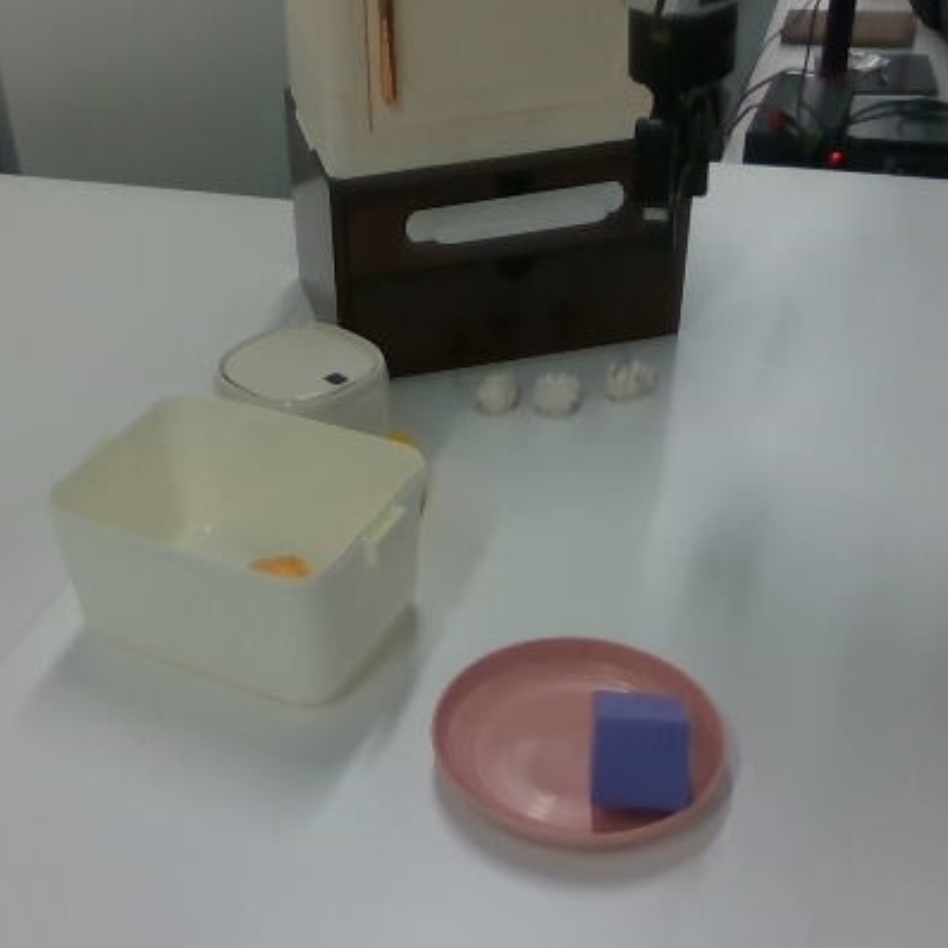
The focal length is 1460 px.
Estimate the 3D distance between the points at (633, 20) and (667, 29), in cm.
2.5
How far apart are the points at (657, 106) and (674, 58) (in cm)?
3.6
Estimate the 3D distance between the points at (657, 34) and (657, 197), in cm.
11.0
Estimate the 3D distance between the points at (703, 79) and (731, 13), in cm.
4.8
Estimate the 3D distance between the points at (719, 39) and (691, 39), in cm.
2.2
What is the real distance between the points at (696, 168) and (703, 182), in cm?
1.3
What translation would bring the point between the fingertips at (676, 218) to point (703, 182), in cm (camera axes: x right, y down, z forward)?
2.5, -3.3, 2.0
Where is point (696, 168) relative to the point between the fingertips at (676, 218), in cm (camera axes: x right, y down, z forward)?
1.9, -4.3, 1.6
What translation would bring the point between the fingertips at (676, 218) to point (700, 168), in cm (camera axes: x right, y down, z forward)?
2.2, -4.2, 1.4
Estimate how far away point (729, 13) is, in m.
1.013
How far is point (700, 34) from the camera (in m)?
1.000
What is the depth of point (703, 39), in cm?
100.2
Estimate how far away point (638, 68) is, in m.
1.034
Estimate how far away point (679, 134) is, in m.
1.045
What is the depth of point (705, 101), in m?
1.067
